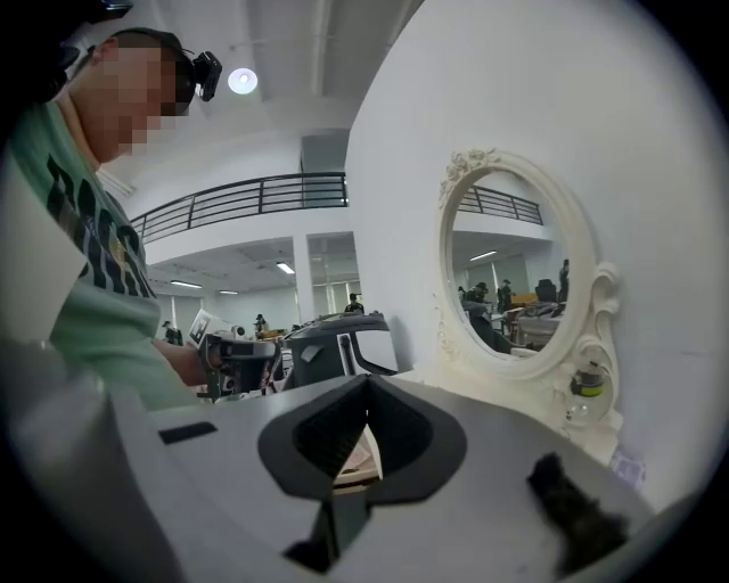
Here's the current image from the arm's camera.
<question>Work out how far the point at column 451, row 159 is from the camera's viewpoint.</question>
<answer>0.461 m or so.</answer>
<question>Which has the larger depth value, the point at column 458, row 231 or the point at column 496, row 286?</question>
<answer>The more distant is the point at column 458, row 231.</answer>
<question>The point at column 437, row 210 vs the point at column 243, row 191: is the first one farther from the camera? Reply YES or NO.</question>
<answer>NO.</answer>
